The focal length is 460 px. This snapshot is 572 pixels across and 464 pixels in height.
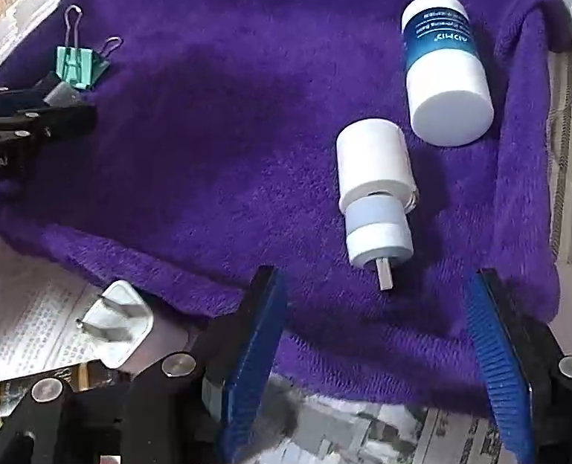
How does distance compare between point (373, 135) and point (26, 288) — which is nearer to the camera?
point (373, 135)

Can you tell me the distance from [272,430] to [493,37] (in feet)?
0.680

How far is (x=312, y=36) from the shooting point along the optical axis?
0.815 ft

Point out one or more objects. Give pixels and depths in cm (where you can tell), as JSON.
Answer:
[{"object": "labelled bottle", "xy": [442, 72], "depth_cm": 16.9}, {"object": "dropper bottle", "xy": [375, 195], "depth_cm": 16.1}, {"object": "small dark bottle", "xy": [27, 384]}, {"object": "white plug adapter", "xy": [119, 321], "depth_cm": 15.7}, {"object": "clip", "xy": [78, 65], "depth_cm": 26.7}]

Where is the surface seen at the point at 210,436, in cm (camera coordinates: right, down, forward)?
(-1.4, 3.6, 7.4)

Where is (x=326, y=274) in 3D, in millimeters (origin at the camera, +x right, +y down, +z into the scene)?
(15, 16, 175)

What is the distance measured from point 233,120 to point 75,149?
0.326 feet

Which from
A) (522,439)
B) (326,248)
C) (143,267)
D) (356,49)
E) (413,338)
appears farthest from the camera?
(356,49)

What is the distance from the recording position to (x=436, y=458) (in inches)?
5.36

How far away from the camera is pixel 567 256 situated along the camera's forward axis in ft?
0.516

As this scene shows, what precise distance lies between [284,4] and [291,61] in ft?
0.161

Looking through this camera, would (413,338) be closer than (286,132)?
Yes

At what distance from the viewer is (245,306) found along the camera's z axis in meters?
0.105

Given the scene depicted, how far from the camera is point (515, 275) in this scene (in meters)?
0.126

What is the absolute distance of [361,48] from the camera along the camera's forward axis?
23.3cm

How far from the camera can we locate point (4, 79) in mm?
262

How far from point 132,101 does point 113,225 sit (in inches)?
3.33

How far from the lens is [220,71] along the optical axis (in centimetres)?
24.9
